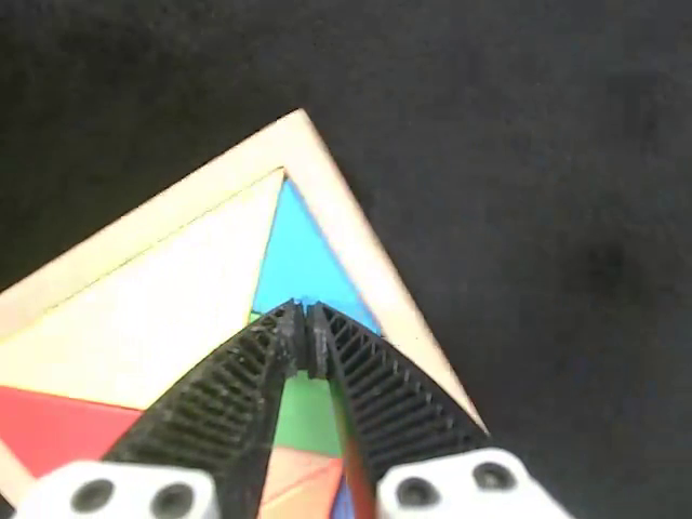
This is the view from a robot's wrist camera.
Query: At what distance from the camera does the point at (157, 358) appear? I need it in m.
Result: Approx. 0.135m.
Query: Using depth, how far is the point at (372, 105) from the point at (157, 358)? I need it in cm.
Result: Approx. 9.0cm.
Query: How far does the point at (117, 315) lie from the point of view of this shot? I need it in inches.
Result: Approx. 5.2in.
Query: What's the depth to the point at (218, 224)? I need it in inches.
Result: Approx. 5.1in.
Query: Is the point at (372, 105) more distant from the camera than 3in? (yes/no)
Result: Yes.
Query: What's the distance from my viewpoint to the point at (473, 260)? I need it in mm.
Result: Approx. 143mm.
